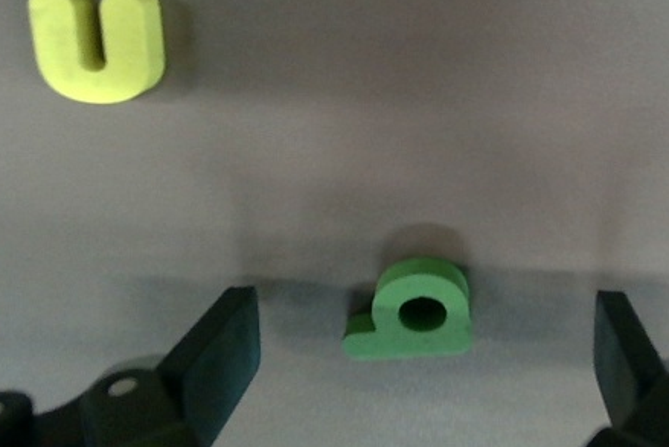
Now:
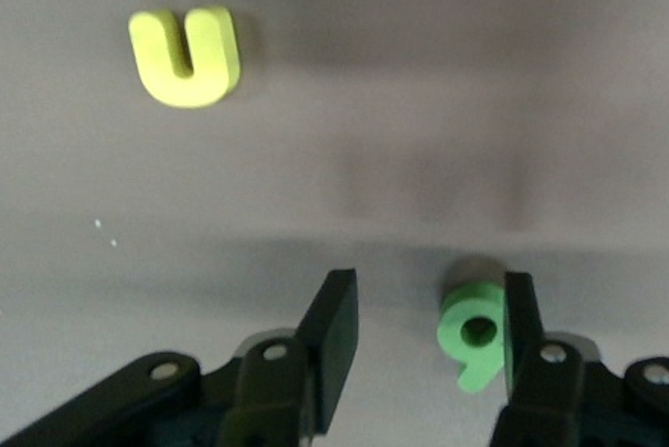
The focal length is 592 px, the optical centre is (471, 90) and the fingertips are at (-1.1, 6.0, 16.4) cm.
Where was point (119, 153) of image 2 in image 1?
[3, 151]
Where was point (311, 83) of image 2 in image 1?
[248, 88]
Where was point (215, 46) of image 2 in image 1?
[136, 35]
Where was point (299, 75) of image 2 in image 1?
[234, 78]
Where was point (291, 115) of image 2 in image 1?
[221, 122]
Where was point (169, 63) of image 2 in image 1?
[76, 50]
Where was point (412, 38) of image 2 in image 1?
[370, 47]
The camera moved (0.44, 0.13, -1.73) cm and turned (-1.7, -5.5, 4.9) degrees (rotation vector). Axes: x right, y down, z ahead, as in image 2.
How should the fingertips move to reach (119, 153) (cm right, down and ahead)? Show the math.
Match in image 1: (3, 151)
Lens distortion: small
Corrected for the turn = (3, 151) rotated by (1.7, 5.5, -4.9) degrees = (96, 165)
Disparity in x = 96 − 119 = -23 px
Pixels from centre = 96 − 471 = -375 px
Depth = (focal length × move right − pixels from centre × move ahead) / disparity = (592 × 0.44 − (-375) × (-1.73)) / (-23) = (260.48 − 648.75) / (-23) = -388.27 / (-23) = 16.9 cm
Right of the camera ≈ -10.2 cm
Down from the camera ≈ 1.8 cm
From the fingertips = (right, down, depth) − fingertips = (-10.2, 1.8, 16.9) − (-1.1, 6.0, 16.4) = (-9.1, -4.2, 0.5) cm
Would the fingertips close on that exact spot? no
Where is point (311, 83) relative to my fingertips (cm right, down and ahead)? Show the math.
Match in image 1: (248, 88)
Lens distortion: small
Corrected for the turn = (248, 88) rotated by (1.7, 5.5, -4.9) degrees = (311, 87)
Disparity in y = 87 − 83 = 4 px, too small to triangulate
Depth ≈ 15.5 cm
Right of the camera = (x − centre x) × depth / focal length = (311 − 471) × 15.5 / 592 = -4.2 cm
Down from the camera = (y − centre y) × depth / focal length = (83 − 90) × 15.5 / 592 = -0.2 cm
From the fingertips = (right, down, depth) − fingertips = (-4.2, -0.2, 15.5) − (-1.1, 6.0, 16.4) = (-3.1, -6.2, -0.9) cm
Would the fingertips close on that exact spot? no
